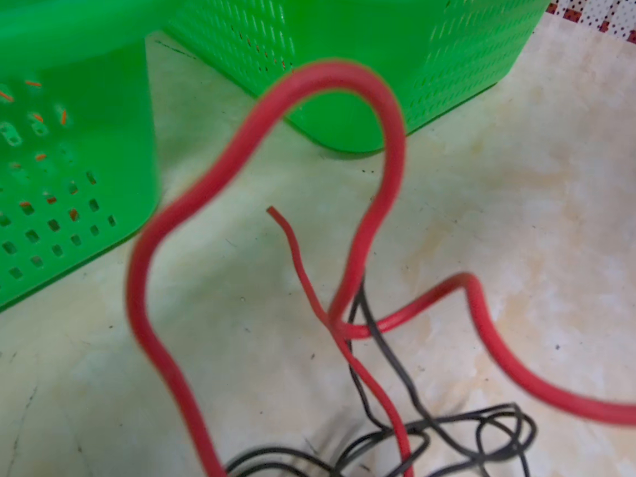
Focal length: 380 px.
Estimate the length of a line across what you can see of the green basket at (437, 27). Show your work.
Real size: about 23.6 cm
Opposite edges: (188, 47), (522, 47)
Apparent size = 522 - 188 = 334 px
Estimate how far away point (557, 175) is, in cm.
24.1
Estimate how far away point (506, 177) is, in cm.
23.4
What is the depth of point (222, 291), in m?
0.166
